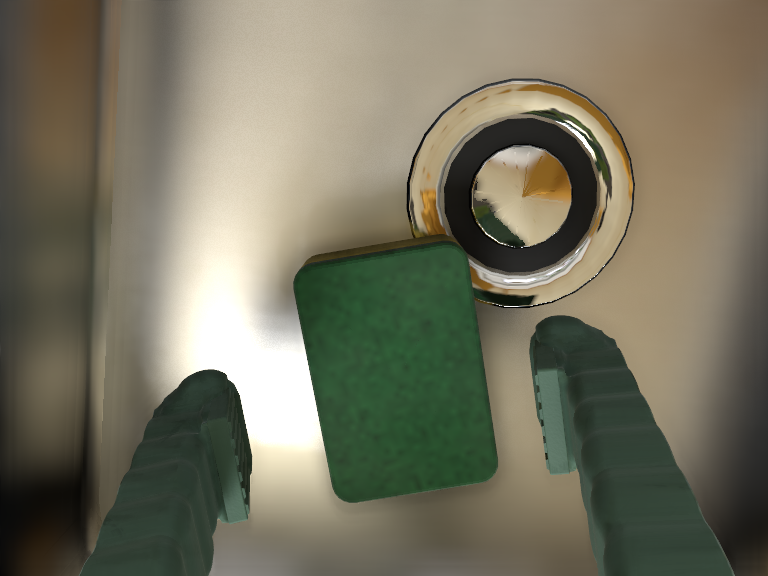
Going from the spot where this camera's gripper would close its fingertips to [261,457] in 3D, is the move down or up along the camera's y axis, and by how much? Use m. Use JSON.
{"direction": "down", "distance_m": 0.034}

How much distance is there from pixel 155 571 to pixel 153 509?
2.5cm

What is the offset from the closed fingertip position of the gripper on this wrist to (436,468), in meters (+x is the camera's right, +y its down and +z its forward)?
(0.018, 0.030, 0.030)

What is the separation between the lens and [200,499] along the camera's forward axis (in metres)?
0.17

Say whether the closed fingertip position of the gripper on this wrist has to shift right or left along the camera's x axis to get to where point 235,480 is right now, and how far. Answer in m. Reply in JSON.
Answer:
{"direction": "left", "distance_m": 0.044}

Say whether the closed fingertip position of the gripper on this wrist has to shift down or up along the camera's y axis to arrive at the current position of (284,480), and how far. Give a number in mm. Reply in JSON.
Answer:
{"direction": "down", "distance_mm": 44}

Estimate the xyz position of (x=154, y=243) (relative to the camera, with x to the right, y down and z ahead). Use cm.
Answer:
(-9.3, -1.8, 27.7)

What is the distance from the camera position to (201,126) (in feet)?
0.88

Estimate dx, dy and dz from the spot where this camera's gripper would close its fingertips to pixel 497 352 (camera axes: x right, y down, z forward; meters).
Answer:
(0.046, -0.012, 0.055)

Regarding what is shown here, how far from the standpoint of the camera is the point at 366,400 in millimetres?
255

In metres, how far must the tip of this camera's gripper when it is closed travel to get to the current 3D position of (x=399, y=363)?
0.03

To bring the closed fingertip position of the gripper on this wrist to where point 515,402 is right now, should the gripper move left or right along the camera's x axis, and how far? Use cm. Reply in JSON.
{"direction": "right", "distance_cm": 5.4}

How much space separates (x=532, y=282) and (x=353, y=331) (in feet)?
0.26

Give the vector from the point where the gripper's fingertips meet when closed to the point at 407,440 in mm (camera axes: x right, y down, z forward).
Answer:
(7, 19, 28)

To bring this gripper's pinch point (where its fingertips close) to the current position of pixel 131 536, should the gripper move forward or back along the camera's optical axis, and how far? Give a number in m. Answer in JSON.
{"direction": "back", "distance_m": 0.093}

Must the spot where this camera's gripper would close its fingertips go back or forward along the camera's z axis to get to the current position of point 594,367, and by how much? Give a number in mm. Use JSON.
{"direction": "back", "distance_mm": 38}

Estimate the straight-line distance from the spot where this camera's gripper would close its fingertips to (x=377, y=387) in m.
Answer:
0.02

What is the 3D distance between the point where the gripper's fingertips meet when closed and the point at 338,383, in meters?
0.03

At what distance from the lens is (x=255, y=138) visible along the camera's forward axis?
0.883ft

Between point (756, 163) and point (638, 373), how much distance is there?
96 mm
